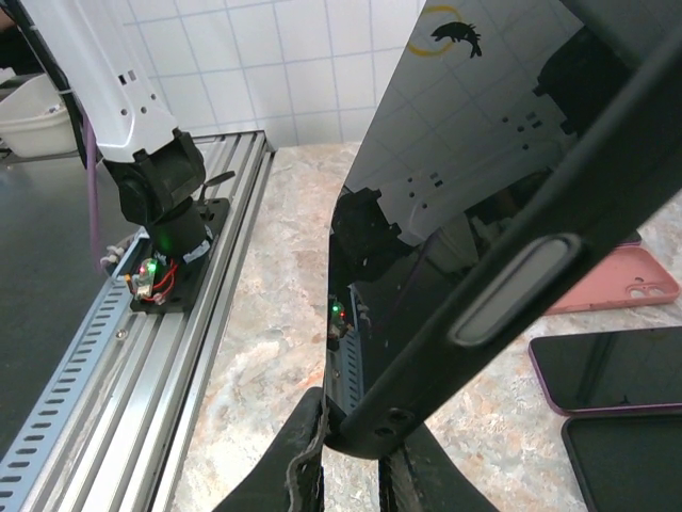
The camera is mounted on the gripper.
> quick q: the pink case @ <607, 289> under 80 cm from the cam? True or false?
True.
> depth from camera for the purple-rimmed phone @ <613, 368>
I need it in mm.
336 mm.
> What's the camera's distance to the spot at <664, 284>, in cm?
39.2 cm.
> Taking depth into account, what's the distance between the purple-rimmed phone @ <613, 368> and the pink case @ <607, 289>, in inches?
3.7 in.
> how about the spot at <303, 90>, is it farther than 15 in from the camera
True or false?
True.
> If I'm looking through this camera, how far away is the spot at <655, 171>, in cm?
3.6 cm.
